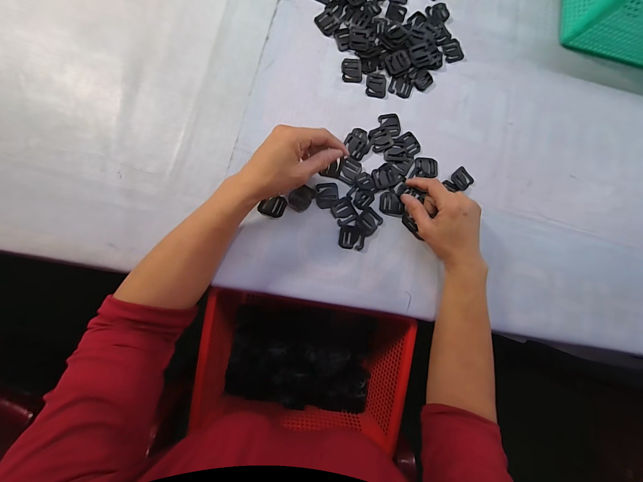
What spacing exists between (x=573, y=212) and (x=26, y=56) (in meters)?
0.81

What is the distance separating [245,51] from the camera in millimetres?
395

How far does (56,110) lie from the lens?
0.35 m

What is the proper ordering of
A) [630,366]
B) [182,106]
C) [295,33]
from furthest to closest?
[630,366] → [295,33] → [182,106]

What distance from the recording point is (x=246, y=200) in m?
0.30

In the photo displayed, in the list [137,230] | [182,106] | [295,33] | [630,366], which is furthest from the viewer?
[630,366]

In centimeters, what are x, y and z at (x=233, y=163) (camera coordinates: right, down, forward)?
(-12.0, -10.6, 37.3)

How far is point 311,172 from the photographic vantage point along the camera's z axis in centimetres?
31.2

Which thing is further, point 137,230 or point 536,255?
point 536,255

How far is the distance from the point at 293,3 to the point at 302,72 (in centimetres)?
11.3

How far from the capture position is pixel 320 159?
314 mm

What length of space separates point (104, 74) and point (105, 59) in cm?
2.2

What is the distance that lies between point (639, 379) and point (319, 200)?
3.653 ft

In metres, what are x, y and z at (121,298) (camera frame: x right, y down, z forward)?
(-0.208, 0.060, 0.286)

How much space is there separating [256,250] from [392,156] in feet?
0.78

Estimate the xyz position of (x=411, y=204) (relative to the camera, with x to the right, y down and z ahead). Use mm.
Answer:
(120, -49, 363)

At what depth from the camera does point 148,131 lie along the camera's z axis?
0.36 meters

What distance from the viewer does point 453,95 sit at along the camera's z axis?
16.96 inches

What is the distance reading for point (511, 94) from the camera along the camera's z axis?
44.0 cm

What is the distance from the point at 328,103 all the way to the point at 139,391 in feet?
1.36

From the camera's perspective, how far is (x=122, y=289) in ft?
0.95

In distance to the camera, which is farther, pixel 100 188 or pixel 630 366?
pixel 630 366

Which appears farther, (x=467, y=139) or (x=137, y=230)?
(x=467, y=139)
